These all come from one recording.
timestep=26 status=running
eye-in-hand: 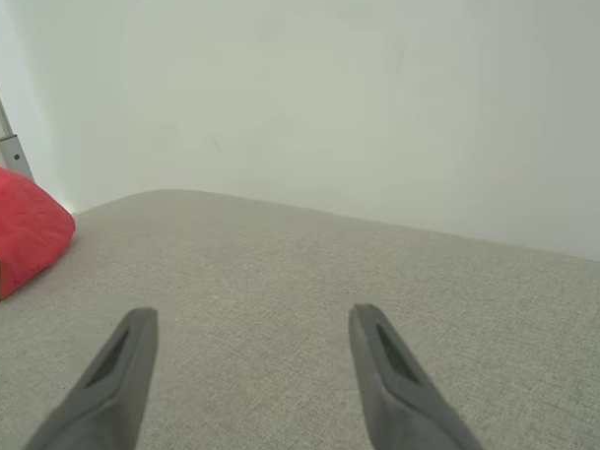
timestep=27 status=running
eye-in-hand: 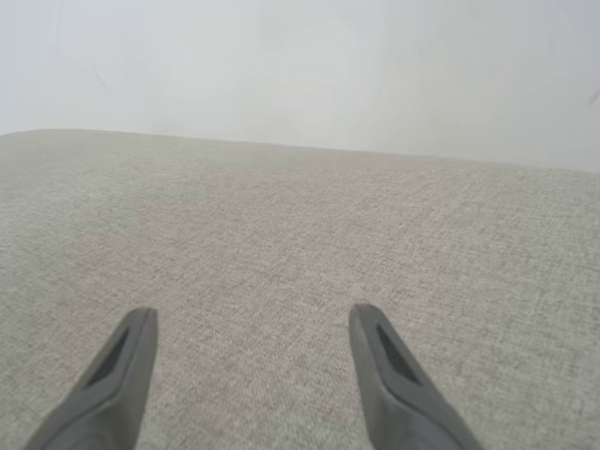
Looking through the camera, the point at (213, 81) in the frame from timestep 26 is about 748mm away.
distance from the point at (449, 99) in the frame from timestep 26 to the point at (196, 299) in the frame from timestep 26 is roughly 354mm
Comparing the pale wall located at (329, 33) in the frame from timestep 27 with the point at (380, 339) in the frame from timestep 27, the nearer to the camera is the point at (380, 339) in the frame from timestep 27.
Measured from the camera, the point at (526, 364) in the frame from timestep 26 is 239mm away.
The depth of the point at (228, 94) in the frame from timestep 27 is 564mm.
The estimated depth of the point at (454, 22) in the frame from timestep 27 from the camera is 413mm.
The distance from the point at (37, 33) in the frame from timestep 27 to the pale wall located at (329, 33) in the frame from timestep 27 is 473mm.
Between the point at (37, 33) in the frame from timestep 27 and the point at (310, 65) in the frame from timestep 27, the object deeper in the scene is the point at (37, 33) in the frame from timestep 27.
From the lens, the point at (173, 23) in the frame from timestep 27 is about 567mm away.
